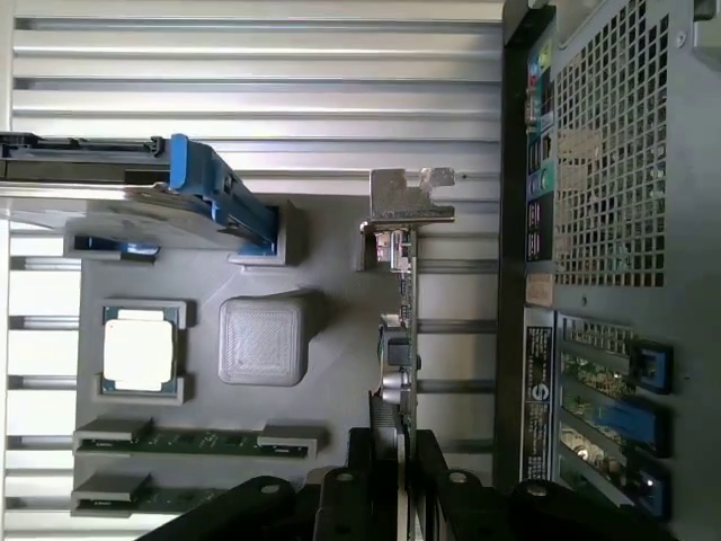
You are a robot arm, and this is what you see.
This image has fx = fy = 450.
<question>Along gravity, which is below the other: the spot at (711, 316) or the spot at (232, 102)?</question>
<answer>The spot at (232, 102)</answer>
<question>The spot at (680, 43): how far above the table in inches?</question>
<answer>Approximately 5.8 inches</answer>
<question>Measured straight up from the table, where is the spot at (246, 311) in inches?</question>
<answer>Approximately 5.7 inches</answer>
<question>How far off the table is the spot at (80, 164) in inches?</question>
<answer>Approximately 6.1 inches</answer>
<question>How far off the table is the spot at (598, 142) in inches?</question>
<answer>Approximately 3.9 inches</answer>
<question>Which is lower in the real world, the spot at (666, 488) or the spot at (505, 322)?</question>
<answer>The spot at (505, 322)</answer>
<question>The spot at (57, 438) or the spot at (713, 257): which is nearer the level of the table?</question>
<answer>The spot at (57, 438)</answer>
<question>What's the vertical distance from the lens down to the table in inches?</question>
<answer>Approximately 11.2 inches</answer>
